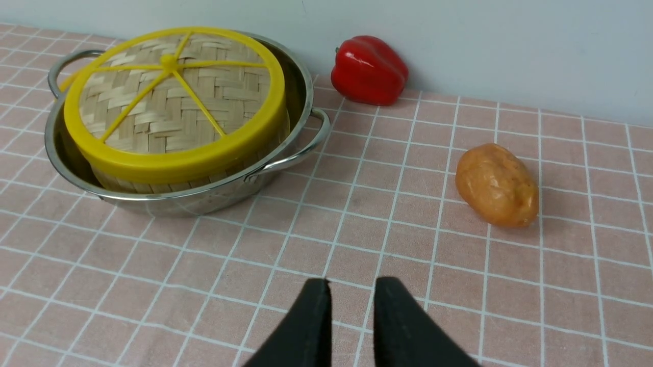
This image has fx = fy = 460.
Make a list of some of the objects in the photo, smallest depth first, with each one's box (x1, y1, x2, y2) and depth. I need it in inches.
brown potato: [455, 143, 539, 227], 16.6 in
yellow woven basket: [64, 28, 290, 193], 17.7 in
silver metal pot: [44, 32, 331, 217], 18.1 in
red bell pepper: [331, 36, 409, 106], 21.7 in

